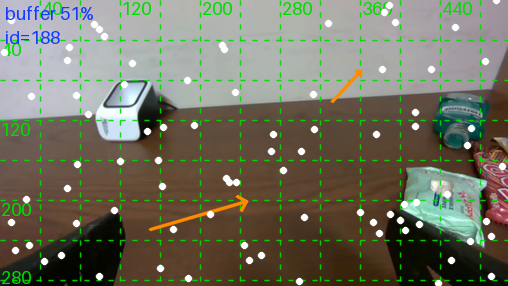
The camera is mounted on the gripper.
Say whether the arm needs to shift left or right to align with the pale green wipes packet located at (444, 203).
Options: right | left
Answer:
right
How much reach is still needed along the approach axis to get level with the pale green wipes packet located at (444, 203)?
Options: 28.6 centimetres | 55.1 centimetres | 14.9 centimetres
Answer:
14.9 centimetres
